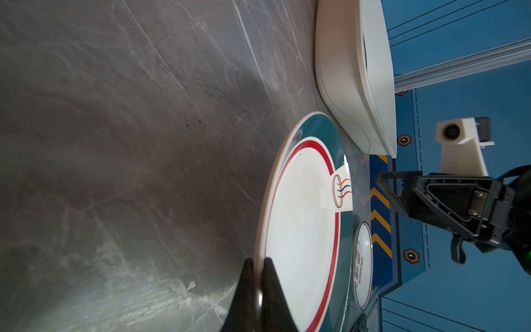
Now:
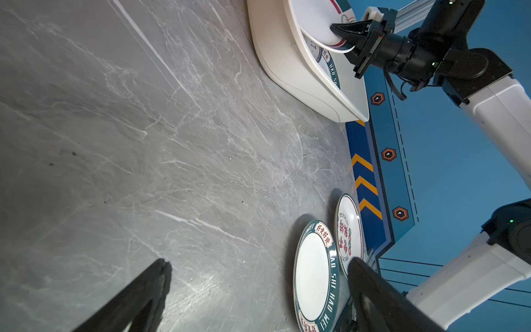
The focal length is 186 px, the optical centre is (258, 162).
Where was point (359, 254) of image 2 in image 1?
[368, 285]
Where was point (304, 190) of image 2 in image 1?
hidden
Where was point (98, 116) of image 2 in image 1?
[216, 97]
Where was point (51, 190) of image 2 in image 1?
[184, 144]
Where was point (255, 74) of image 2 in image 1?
[312, 93]
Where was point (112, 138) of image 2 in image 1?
[221, 117]
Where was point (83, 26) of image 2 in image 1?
[219, 28]
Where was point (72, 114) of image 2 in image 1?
[203, 92]
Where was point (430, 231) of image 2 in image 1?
[441, 281]
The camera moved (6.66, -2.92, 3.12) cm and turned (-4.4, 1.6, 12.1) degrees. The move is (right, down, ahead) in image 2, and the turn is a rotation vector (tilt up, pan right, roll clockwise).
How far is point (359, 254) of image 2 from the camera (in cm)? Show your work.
Match in image 1: (368, 285)
Lens distortion: small, but non-square pixels can throw off triangulation
Depth ≈ 51.9 cm
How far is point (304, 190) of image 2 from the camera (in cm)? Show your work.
Match in image 1: hidden, so can't triangulate
Depth ≈ 37.7 cm
